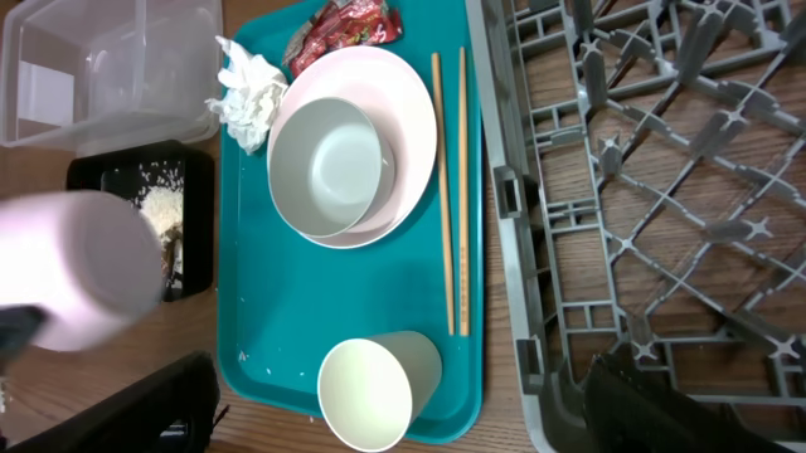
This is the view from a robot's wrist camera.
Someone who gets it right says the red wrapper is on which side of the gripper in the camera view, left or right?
left
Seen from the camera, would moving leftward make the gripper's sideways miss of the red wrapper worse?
no
